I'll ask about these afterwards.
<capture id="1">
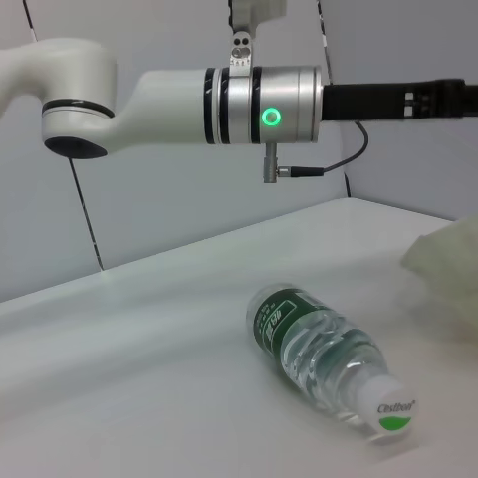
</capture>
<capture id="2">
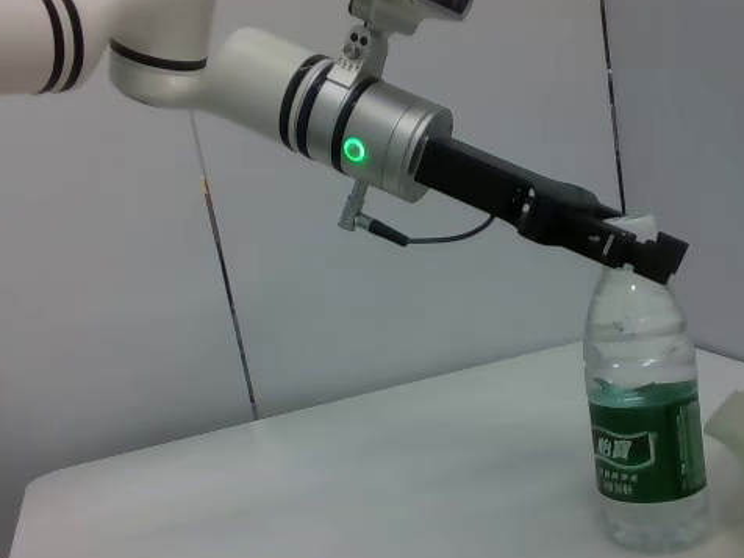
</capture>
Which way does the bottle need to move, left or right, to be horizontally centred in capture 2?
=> Left
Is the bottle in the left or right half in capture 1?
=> Right
